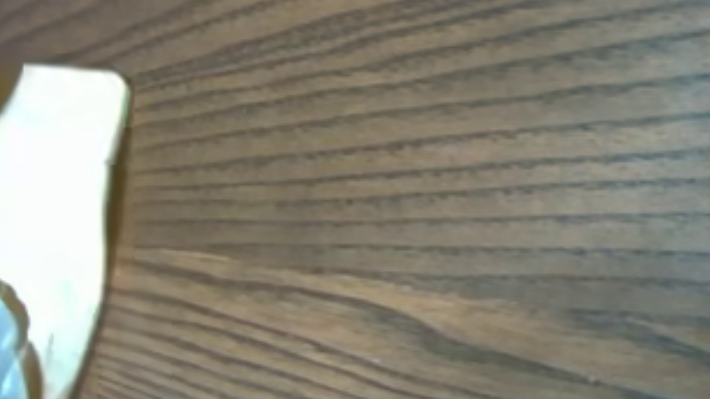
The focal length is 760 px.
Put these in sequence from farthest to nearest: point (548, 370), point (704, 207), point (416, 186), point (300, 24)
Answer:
1. point (300, 24)
2. point (416, 186)
3. point (548, 370)
4. point (704, 207)

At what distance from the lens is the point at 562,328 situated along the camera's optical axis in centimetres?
16.5

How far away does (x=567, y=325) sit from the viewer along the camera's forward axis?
16.4 centimetres

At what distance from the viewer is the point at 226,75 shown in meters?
0.226

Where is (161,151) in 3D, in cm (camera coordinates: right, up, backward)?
(-5.8, 1.4, -24.3)

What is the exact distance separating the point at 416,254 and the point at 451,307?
16 millimetres

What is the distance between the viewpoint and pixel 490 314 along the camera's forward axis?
176mm

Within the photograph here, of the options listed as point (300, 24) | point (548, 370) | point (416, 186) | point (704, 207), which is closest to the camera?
point (704, 207)

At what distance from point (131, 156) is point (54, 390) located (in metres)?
0.081

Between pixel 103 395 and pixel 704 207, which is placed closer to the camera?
pixel 704 207

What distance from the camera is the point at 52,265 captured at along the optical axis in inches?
9.77

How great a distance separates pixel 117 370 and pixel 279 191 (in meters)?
0.091

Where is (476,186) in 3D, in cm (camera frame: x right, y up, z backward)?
(3.0, 0.3, -17.8)

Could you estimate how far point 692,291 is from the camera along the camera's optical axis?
0.486 feet

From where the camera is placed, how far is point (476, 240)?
17.8 cm

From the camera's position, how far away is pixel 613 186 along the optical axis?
15.8cm

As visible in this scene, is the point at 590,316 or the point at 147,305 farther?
the point at 147,305

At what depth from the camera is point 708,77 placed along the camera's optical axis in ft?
0.481

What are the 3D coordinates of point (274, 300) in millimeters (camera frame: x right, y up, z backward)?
(-22, -29, -216)

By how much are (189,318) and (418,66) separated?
4.22 inches

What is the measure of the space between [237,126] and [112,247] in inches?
2.61

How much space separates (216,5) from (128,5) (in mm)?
38

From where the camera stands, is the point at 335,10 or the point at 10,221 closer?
the point at 335,10
